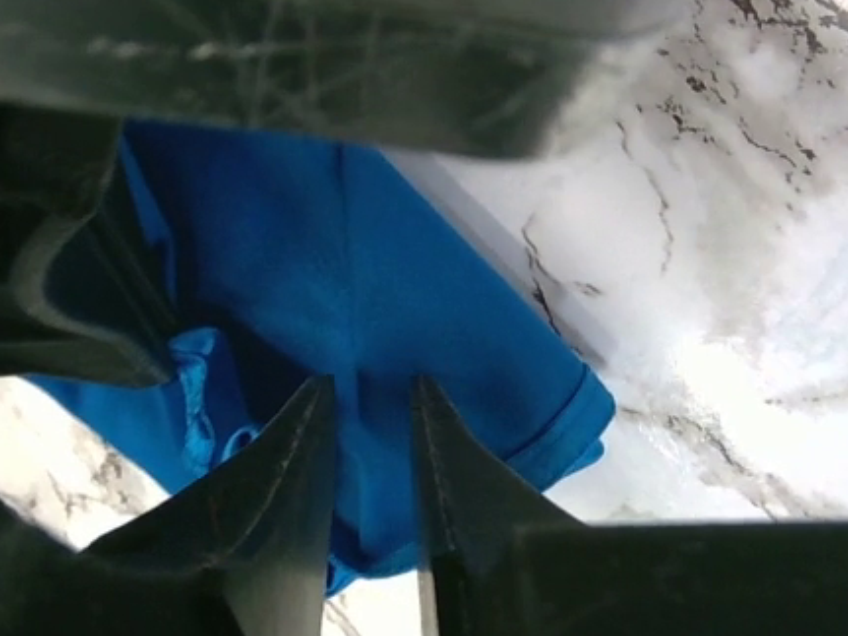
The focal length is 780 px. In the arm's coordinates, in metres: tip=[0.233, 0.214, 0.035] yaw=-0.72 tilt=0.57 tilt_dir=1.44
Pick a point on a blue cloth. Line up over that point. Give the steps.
Blue cloth: at (307, 260)
Going straight down, the gripper lands at: (400, 356)
Error right in the image: about -0.022 m
Error up in the image: about 0.016 m
Image right, in the arm's axes = (cos(yaw), sin(yaw)) = (cos(-0.72), sin(-0.72)) = (0.752, -0.659)
Image up, in the arm's axes = (-sin(yaw), cos(yaw)) = (0.659, 0.752)
Move = error right * image right + error up * image up = -0.022 * (0.752, -0.659) + 0.016 * (0.659, 0.752) = (-0.006, 0.027) m
Target = tip + move = (0.233, 0.214) + (-0.006, 0.027) = (0.227, 0.241) m
Length of the move = sqrt((-0.006)^2 + 0.027^2) = 0.028 m
Lined up before the move (within 0.02 m)? 0.028 >= 0.02, so no
